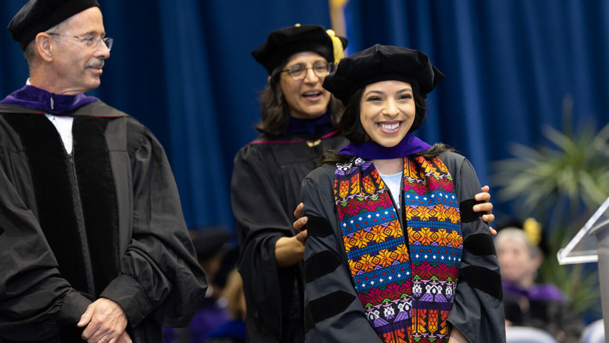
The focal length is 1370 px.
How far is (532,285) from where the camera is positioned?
10828 millimetres

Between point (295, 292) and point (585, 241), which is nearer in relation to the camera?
point (585, 241)

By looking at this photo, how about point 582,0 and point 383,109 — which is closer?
point 383,109

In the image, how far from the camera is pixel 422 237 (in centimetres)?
464

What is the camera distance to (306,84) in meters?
6.30

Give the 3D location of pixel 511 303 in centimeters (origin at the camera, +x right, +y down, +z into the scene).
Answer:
(153, 97, 1009)

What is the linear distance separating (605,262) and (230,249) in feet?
21.2

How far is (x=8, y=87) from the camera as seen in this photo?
11.3 meters

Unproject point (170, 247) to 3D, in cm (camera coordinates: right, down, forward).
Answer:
(-54, 31, 554)

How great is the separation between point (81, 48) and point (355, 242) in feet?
5.85

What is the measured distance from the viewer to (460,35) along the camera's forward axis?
1401 cm

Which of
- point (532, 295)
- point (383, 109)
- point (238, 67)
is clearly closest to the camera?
point (383, 109)

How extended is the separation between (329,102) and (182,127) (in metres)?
6.09

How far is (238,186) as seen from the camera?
20.7 feet

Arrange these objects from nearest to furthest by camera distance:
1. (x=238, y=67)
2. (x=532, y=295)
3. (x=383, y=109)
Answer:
(x=383, y=109) < (x=532, y=295) < (x=238, y=67)

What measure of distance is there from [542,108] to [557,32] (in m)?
0.84

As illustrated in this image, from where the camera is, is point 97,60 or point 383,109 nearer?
point 383,109

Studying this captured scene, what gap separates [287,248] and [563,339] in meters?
5.10

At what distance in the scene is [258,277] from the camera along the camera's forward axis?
235 inches

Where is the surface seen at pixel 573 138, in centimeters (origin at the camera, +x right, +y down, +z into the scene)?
(285, -35, 1448)

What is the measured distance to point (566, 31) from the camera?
14.9 metres

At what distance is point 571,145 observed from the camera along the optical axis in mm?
13945

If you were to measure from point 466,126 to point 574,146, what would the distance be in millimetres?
1142
